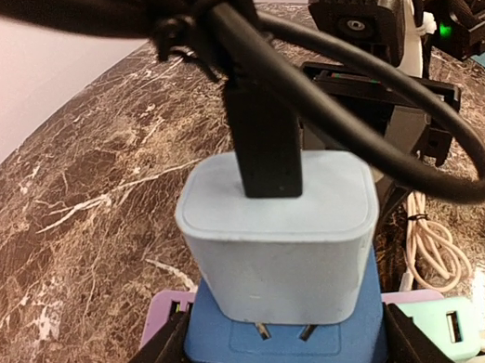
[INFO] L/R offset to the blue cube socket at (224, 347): 1.8 cm left.
